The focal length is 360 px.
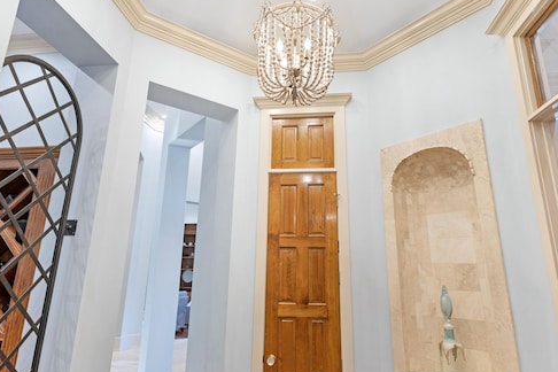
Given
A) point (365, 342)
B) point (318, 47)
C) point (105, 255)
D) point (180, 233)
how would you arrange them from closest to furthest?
point (318, 47) → point (105, 255) → point (365, 342) → point (180, 233)

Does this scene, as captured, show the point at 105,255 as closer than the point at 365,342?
Yes

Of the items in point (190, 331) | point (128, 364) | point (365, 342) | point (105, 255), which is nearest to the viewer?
point (105, 255)

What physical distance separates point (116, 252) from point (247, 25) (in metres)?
2.19

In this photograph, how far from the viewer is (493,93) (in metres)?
2.44

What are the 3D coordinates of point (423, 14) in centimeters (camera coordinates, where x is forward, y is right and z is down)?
(293, 122, -146)

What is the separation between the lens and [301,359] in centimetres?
308

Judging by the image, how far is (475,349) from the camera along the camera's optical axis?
266 centimetres

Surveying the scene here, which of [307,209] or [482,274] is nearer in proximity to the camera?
[482,274]

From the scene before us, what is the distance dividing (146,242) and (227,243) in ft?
12.7

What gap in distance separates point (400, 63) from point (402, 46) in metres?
0.15

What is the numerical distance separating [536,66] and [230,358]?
315 cm

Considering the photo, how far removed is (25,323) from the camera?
2752 millimetres

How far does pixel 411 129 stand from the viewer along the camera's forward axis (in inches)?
118

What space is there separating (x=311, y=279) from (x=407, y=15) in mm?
2428

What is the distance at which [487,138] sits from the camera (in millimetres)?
2488

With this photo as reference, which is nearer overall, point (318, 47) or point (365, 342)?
point (318, 47)

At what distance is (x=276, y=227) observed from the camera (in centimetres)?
333

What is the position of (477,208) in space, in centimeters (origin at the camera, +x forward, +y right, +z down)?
(264, 146, 16)

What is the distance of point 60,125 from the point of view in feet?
10.3

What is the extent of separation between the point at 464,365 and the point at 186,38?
3502 millimetres

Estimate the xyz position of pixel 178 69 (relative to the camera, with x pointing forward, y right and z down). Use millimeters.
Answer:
(3202, -913, -1063)

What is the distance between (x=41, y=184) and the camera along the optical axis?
3.06m
